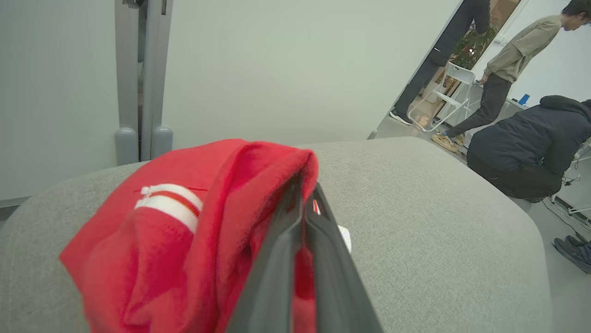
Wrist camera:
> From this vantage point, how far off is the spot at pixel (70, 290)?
Roughly 15.1 centimetres.
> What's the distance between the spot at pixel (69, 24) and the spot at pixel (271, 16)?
Roughly 34.8 centimetres.
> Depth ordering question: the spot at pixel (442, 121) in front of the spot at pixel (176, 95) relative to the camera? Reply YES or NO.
NO.
